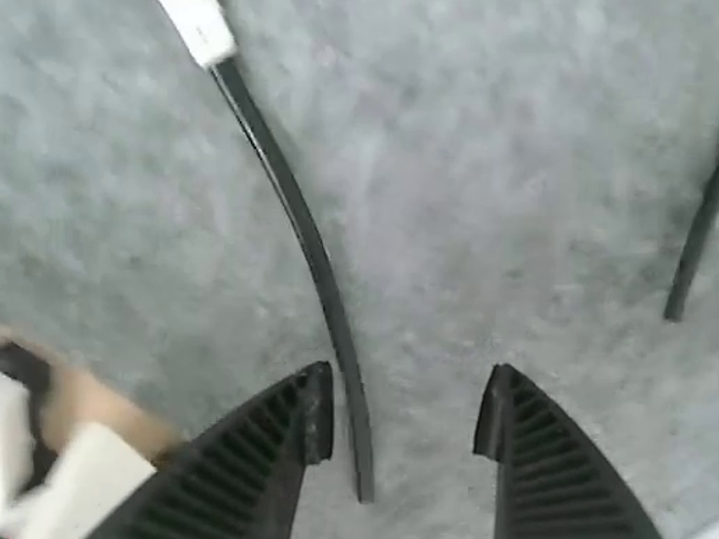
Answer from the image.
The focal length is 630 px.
The estimated depth of the spot at pixel x=134, y=98 from the camera is 0.147 m.
The vector from the spot at pixel x=539, y=401 to the spot at pixel x=337, y=224 has a length of 0.069 m.
Looking through the camera, the spot at pixel x=539, y=401 is about 0.118 m away.
Between the spot at pixel x=106, y=497 and the spot at pixel x=167, y=504, the one that lies farther from the camera is the spot at pixel x=106, y=497.
The image puts the spot at pixel x=337, y=224 at a depth of 0.160 m.
Along the camera's viewing axis, the spot at pixel x=421, y=284 is 0.167 m out.
The straight-line distance between the spot at pixel x=167, y=504 and the spot at pixel x=421, y=284 is 0.095 m.
